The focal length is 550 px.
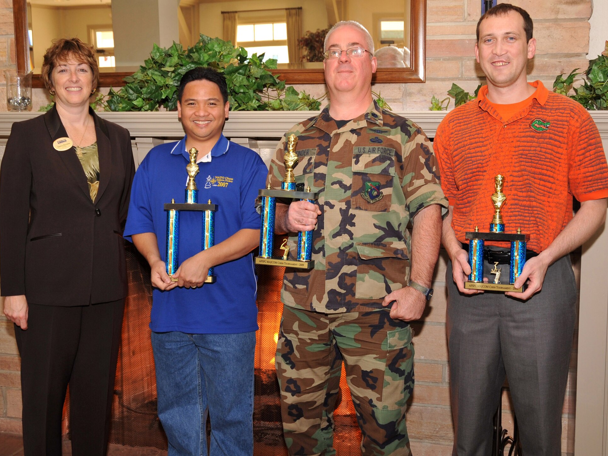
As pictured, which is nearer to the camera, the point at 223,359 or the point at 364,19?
the point at 223,359

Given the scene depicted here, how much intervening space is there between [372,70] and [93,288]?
1.34 m

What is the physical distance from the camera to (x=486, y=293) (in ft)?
6.22

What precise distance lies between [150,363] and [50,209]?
1.12m

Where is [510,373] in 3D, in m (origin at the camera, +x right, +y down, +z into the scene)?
(0.70, 0.50, 1.88)

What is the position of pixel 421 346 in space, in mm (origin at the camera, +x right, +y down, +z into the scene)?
(566, 569, 2663)

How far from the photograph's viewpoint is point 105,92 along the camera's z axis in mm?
2919

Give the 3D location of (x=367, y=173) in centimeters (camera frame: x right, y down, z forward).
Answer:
(23, -19, 196)

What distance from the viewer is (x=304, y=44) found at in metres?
2.69

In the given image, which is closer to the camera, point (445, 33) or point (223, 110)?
point (223, 110)

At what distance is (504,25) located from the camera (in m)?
1.85

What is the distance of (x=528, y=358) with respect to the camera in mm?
1830

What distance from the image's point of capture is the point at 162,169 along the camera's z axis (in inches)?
84.7

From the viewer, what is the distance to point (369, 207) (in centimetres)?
195

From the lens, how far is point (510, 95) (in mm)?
1931

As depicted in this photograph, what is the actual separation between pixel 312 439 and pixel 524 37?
5.21ft

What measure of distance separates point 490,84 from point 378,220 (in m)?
0.63

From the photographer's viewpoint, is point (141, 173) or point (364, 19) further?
point (364, 19)

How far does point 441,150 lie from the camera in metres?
2.05

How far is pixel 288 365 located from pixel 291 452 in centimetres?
34

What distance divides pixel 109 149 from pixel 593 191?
182 centimetres
